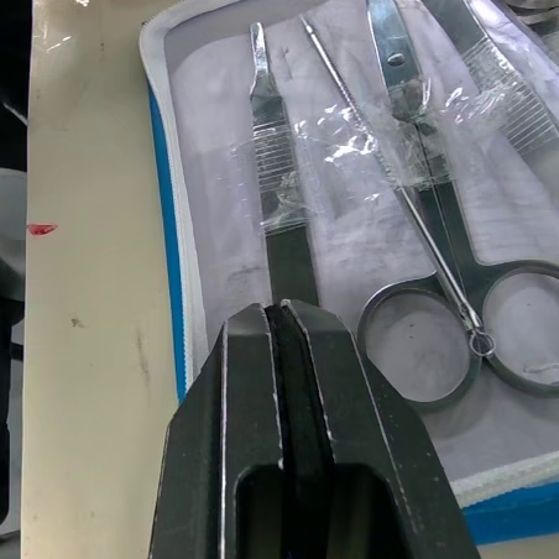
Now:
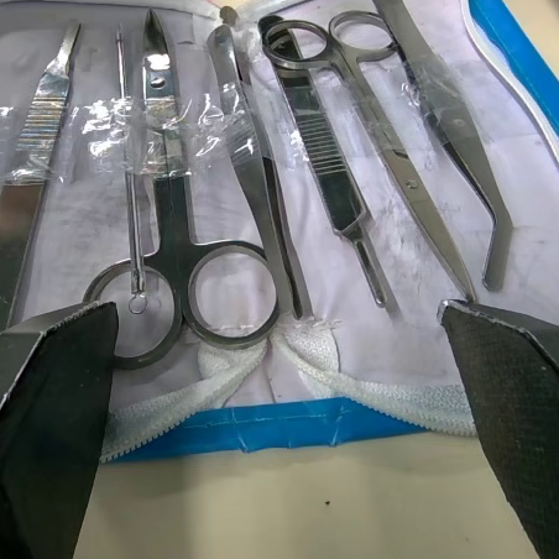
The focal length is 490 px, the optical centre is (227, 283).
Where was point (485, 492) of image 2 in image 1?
out of view
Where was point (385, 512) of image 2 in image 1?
out of view
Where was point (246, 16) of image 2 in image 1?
out of view
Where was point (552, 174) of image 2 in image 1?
out of view
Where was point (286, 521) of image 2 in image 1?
out of view
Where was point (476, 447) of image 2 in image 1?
out of view
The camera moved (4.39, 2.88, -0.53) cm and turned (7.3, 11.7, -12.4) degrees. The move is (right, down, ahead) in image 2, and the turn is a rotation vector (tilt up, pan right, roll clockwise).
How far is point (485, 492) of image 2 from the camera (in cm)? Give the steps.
Same point in image 1: out of view, so can't triangulate
Depth by eye ≈ 8.4 cm
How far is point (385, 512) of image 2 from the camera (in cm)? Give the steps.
Same point in image 1: out of view, so can't triangulate
Depth by eye ≈ 8.4 cm
